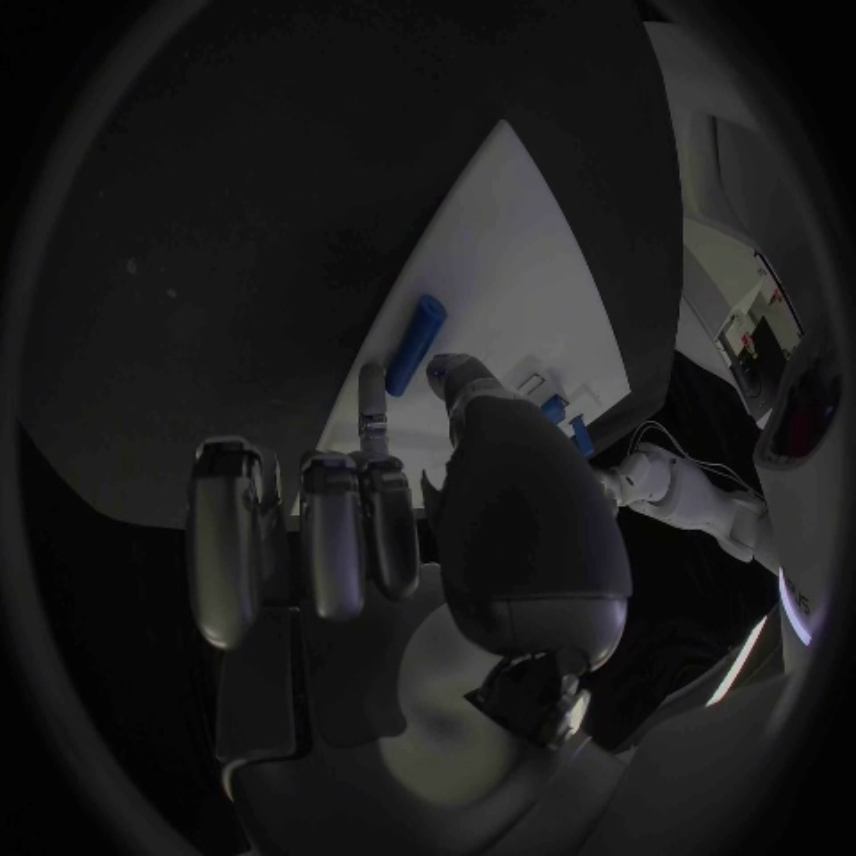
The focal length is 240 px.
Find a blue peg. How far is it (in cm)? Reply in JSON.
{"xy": [419, 343], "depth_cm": 11.5}
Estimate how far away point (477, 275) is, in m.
0.108
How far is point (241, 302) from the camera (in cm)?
8.9
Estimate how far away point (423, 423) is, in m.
0.205
